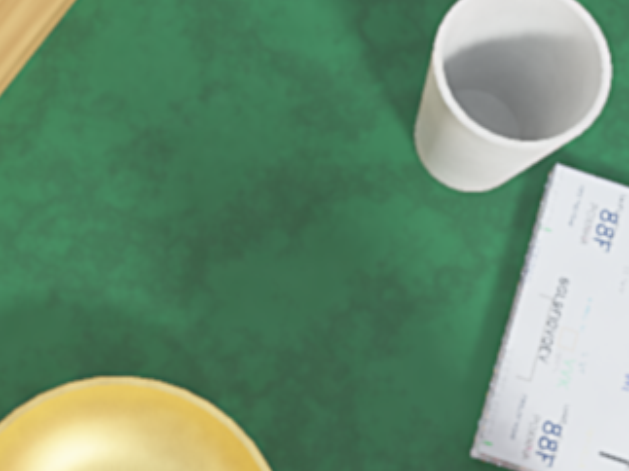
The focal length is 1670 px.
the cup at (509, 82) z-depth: 762 mm
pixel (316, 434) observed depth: 729 mm
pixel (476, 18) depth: 709 mm
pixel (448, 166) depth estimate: 739 mm
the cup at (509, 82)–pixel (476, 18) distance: 61 mm
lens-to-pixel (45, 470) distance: 701 mm
